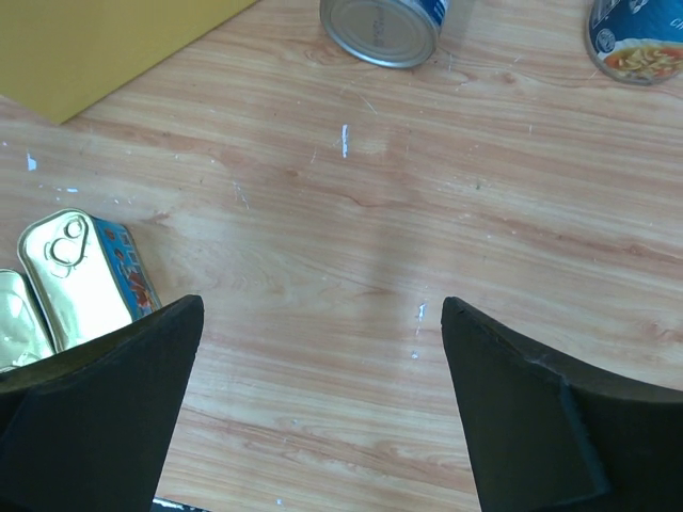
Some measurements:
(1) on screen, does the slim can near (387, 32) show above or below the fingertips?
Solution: Above
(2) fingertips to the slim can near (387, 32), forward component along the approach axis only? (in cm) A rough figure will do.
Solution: 22
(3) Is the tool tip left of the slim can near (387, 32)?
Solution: Yes
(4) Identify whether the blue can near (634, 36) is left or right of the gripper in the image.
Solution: right
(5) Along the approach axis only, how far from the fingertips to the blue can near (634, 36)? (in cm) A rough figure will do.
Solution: 21
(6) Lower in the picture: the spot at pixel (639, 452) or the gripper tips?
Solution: The spot at pixel (639, 452)
